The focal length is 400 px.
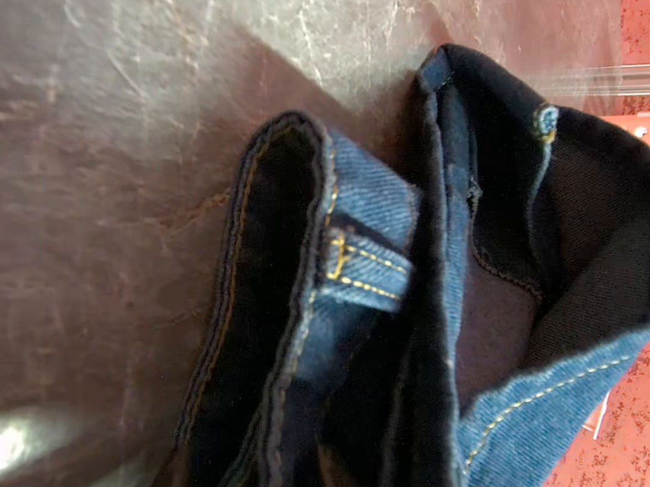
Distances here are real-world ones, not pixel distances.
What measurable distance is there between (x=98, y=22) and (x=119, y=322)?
0.059 metres

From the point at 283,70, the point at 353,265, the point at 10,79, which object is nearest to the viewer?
the point at 10,79

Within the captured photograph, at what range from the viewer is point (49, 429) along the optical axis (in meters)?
0.077

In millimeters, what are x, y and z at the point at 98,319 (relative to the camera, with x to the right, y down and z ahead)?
(-50, 16, 81)

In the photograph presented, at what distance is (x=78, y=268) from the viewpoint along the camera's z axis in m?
0.075

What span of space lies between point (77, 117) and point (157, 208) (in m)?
0.025

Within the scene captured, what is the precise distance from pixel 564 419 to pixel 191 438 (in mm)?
121

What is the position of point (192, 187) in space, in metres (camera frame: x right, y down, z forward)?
(-0.033, -0.013, 0.095)

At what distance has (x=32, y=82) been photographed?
6.2cm

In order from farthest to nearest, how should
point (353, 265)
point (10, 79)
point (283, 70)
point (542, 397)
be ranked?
1. point (542, 397)
2. point (283, 70)
3. point (353, 265)
4. point (10, 79)

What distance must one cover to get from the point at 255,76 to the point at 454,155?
0.293ft

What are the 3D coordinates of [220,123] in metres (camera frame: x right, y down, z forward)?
(-0.027, -0.029, 0.098)

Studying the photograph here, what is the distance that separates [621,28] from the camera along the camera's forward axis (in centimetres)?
64.9

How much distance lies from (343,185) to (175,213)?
0.040 m

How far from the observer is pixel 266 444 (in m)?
0.076

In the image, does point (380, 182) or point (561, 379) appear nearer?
point (380, 182)

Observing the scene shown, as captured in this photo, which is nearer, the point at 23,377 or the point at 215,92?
the point at 23,377

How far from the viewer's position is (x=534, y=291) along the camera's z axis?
0.180 metres

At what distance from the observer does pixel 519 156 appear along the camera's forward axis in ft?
0.572

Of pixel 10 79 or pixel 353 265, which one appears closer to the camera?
pixel 10 79

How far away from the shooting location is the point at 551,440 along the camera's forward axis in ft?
0.470

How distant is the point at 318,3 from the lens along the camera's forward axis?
119 millimetres
